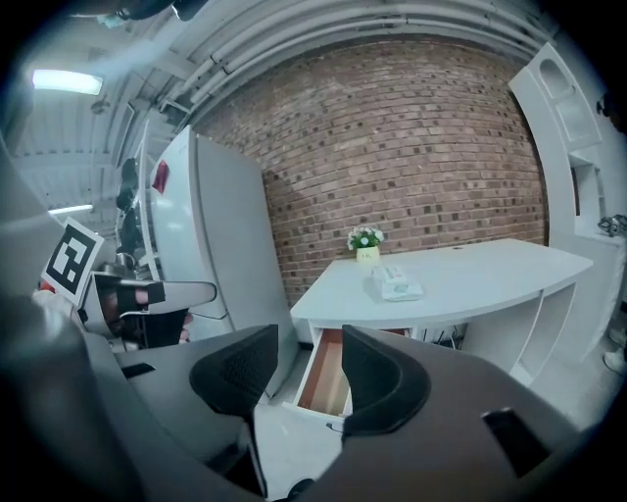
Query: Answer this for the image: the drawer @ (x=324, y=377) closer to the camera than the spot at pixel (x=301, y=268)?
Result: Yes
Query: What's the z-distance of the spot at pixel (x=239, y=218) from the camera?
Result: 0.702 m
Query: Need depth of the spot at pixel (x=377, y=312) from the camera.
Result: 0.322 m
